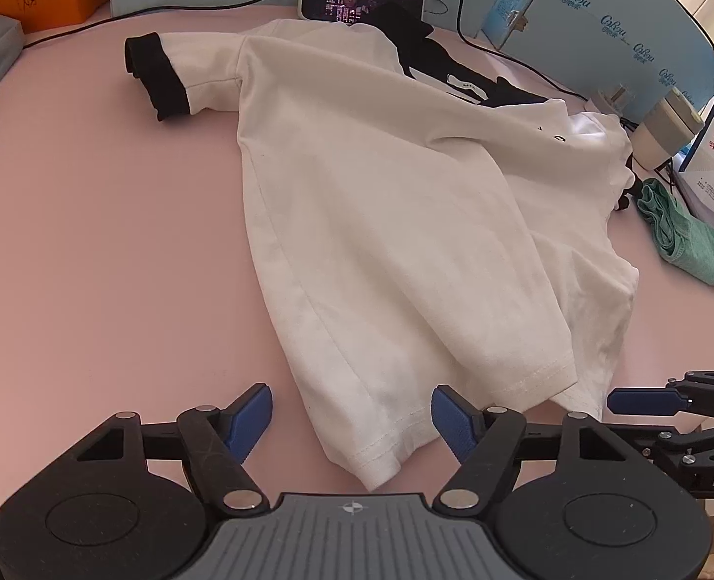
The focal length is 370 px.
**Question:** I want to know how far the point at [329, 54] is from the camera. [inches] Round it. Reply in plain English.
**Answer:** Seen from the camera, the point at [329, 54] lies at a depth of 8 in.

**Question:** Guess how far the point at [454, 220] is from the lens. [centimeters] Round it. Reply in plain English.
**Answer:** The point at [454, 220] lies at roughly 22 cm from the camera.

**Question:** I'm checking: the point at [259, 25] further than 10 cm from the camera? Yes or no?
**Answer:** Yes.

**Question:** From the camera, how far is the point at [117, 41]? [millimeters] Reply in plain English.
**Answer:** The range from the camera to the point at [117, 41] is 240 mm.

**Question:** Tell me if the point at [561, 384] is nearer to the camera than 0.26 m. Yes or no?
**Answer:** Yes.

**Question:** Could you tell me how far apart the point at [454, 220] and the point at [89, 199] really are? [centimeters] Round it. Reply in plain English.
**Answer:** Going straight from the point at [454, 220] to the point at [89, 199] covers 22 cm.

